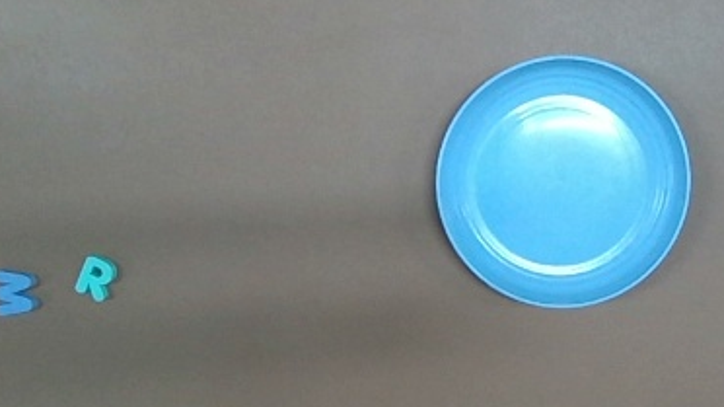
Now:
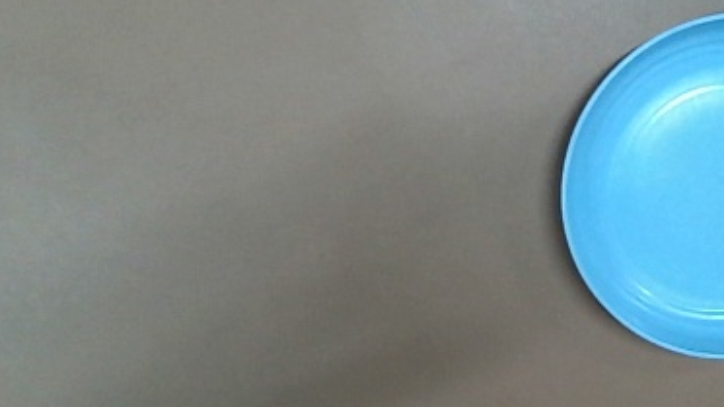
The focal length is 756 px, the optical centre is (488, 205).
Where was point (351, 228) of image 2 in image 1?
[294, 107]
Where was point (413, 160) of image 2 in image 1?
[356, 78]
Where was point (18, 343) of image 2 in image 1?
[25, 94]
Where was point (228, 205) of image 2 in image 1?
[216, 57]
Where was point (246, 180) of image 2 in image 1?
[236, 44]
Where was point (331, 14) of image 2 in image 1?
out of view
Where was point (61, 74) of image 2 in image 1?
out of view
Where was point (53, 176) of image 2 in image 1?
out of view
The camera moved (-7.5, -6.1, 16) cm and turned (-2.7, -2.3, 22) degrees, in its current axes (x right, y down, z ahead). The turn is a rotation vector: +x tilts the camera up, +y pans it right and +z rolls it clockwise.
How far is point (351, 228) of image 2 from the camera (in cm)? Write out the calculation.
In image 1: (294, 107)
Lens distortion: small
With the camera's turn undone = (294, 107) rotated by (2.7, 2.3, -22) degrees = (295, 147)
Parallax in y = 147 - 228 = -81 px
Pixels from centre = 147 - 205 = -58 px
Depth = (focal length · move down - pixels from centre · move ahead) / parallax = (756 · (-6.1) - (-58) · 16) / (-81) = (-4611.6 - (-928)) / (-81) = -3683.6 / (-81) = 45.5 cm
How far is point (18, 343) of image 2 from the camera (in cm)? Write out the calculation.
In image 1: (25, 94)
Lens distortion: small
With the camera's turn undone = (25, 94) rotated by (2.7, 2.3, -22) degrees = (50, 234)
Parallax in y = 234 - 343 = -109 px
Pixels from centre = 234 - 205 = 29 px
Depth = (focal length · move down - pixels from centre · move ahead) / parallax = (756 · (-6.1) - 29 · 16) / (-109) = (-4611.6 - 464) / (-109) = -5075.6 / (-109) = 46.6 cm
